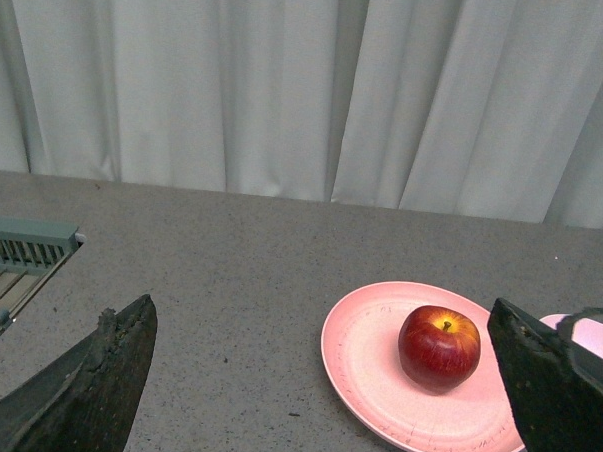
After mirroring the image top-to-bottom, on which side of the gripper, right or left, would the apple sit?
right
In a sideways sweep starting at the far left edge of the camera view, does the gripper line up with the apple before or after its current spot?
after
